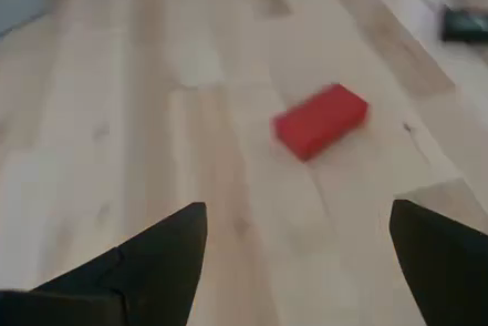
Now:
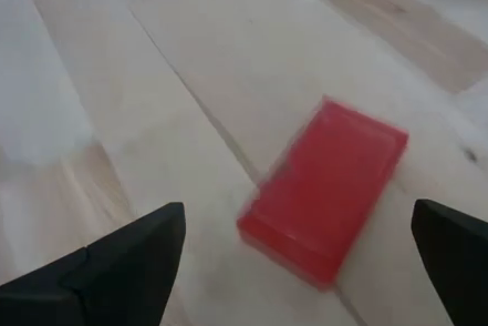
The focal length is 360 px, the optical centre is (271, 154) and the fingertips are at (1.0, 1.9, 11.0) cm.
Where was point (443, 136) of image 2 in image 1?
[396, 116]
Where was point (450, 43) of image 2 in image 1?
[428, 73]
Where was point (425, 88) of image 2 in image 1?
[399, 92]
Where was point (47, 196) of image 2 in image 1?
[196, 104]
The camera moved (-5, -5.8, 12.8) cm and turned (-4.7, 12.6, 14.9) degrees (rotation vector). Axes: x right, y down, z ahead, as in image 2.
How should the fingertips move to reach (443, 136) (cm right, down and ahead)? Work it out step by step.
Match in image 1: (396, 116)
Lens distortion: small
With the camera's turn undone = (396, 116) rotated by (4.7, -12.6, -14.9) degrees = (297, 68)
Shift in x = 297 − 443 = -146 px
Pixels from centre = 297 − 271 = 26 px
Depth = (focal length × move right − pixels from centre × move ahead) / shift = (360 × (-5) − 26 × 12.8) / (-146) = (-1800 − 332.8) / (-146) = -2132.8 / (-146) = 14.6 cm
Right of the camera = (x − centre x) × depth / focal length = (443 − 271) × 14.6 / 360 = 7.0 cm
Down from the camera = (y − centre y) × depth / focal length = (136 − 154) × 14.6 / 360 = -0.7 cm
From the fingertips = (right, down, depth) − fingertips = (7.0, -0.7, 14.6) − (1.0, 1.9, 11.0) = (6.0, -2.6, 3.6) cm
Would the fingertips close on that exact spot? no
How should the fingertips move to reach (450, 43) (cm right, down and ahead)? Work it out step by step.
Match in image 1: (428, 73)
Lens distortion: small
With the camera's turn undone = (428, 73) rotated by (4.7, -12.6, -14.9) degrees = (316, 21)
Shift in x = 316 − 450 = -134 px
Pixels from centre = 316 − 271 = 45 px
Depth = (focal length × move right − pixels from centre × move ahead) / shift = (360 × (-5) − 45 × 12.8) / (-134) = (-1800 − 576) / (-134) = -2376 / (-134) = 17.7 cm
Right of the camera = (x − centre x) × depth / focal length = (450 − 271) × 17.7 / 360 = 8.8 cm
Down from the camera = (y − centre y) × depth / focal length = (43 − 154) × 17.7 / 360 = -5.5 cm
From the fingertips = (right, down, depth) − fingertips = (8.8, -5.5, 17.7) − (1.0, 1.9, 11.0) = (7.8, -7.4, 6.7) cm
Would the fingertips close on that exact spot? no
